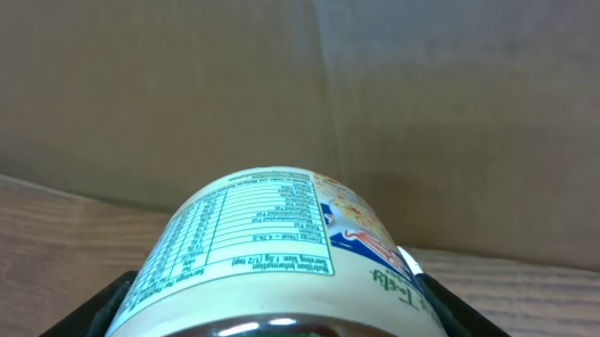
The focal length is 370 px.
what is distance of the jar at pixel [266, 238] to the camera
A. 710 mm B. 152 mm C. 328 mm D. 70 mm

D

Tell me how far it is between the jar at pixel [266, 238] and point [112, 318].
A. 33 mm B. 17 mm

A

I'm trying to figure out how much farther back point [227, 145] is than point [389, 5]. Any idea?
A. 133 mm B. 60 mm C. 89 mm D. 40 mm

C

